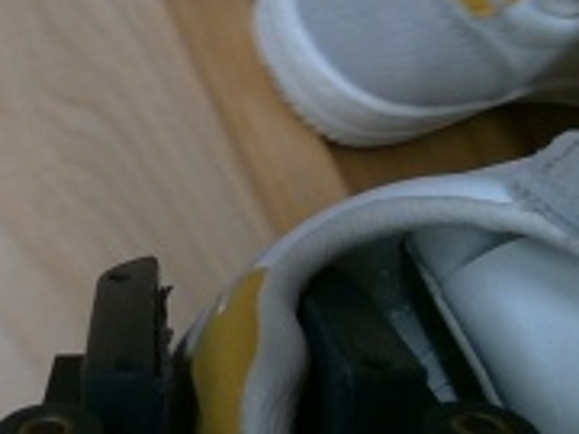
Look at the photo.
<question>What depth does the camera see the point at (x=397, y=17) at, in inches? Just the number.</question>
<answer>6.1</answer>
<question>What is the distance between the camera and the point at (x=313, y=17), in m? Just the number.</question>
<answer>0.167</answer>
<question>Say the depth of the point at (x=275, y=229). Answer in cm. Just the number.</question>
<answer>18.4</answer>
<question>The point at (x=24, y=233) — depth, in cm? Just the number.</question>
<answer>16.5</answer>
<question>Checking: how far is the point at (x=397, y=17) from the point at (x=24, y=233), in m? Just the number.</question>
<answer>0.098</answer>
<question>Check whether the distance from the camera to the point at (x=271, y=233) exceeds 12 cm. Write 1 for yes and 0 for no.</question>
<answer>1</answer>
